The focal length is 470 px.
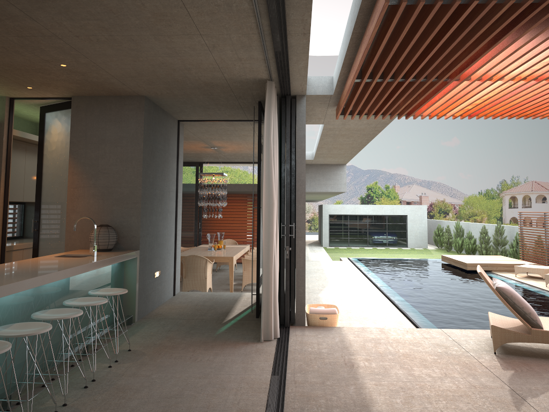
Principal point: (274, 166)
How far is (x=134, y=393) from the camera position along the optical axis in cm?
372

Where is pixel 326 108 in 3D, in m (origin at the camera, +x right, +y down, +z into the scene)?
(0.78, -0.86, 7.09)

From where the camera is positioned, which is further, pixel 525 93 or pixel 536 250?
pixel 536 250

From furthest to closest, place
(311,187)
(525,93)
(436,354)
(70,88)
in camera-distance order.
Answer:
(311,187) > (70,88) > (525,93) > (436,354)

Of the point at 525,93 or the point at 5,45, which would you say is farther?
the point at 525,93

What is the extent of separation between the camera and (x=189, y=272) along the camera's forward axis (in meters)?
9.08

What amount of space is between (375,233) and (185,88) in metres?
26.9

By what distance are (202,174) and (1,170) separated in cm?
567

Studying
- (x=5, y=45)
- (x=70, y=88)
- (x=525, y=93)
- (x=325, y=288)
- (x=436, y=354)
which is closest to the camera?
(x=5, y=45)

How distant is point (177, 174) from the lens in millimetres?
8036

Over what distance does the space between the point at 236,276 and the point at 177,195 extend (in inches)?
192

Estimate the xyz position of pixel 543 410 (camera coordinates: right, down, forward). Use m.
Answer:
(1.99, 1.81, 3.51)

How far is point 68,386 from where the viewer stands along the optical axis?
3853 mm

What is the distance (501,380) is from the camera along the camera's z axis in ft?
13.5

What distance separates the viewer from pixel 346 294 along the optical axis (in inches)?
389

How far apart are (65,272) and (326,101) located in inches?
157

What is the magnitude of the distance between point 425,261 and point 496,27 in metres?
14.2

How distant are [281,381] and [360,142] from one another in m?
7.25

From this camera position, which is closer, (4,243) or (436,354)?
(436,354)

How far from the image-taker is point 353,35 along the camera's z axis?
4.09m

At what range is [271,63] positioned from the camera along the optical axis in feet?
16.1

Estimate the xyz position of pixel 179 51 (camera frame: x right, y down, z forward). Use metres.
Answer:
(-0.92, -1.10, 4.57)

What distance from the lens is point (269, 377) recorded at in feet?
13.4
